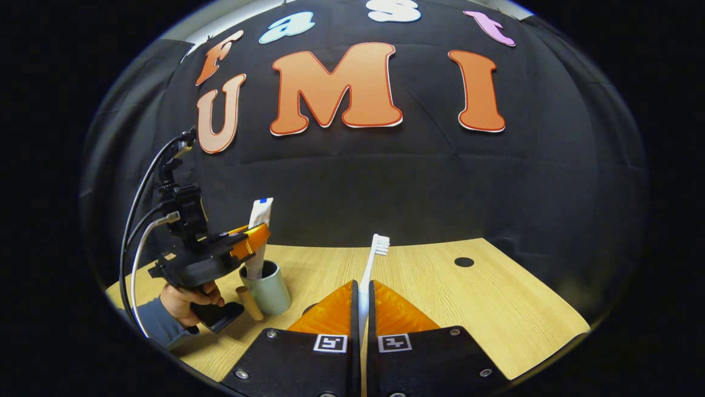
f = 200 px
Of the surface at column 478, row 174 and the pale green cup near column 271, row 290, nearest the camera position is the pale green cup near column 271, row 290.
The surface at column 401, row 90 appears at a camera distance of 40 cm.
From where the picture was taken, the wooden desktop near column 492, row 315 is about 19 cm away.
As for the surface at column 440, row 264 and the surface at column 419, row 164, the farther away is the surface at column 419, row 164.
